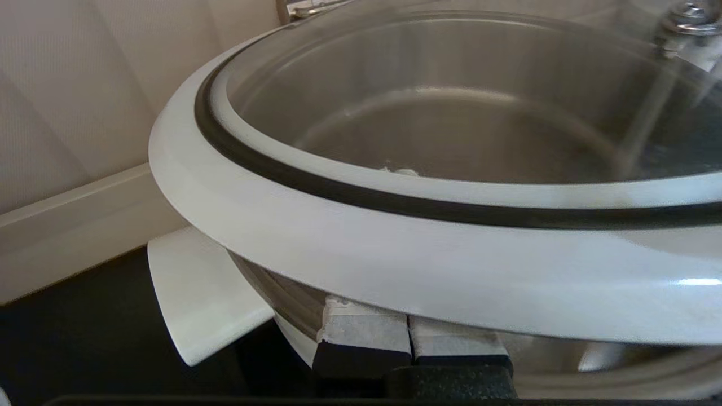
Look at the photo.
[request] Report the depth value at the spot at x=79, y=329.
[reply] 25.6 cm.
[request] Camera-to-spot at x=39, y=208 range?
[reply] 31.0 cm.
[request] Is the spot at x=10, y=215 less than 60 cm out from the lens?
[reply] Yes.
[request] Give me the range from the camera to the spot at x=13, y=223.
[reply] 30.2 cm.
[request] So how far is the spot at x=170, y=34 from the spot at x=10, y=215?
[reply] 20.3 cm.
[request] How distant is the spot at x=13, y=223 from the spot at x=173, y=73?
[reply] 18.1 cm.
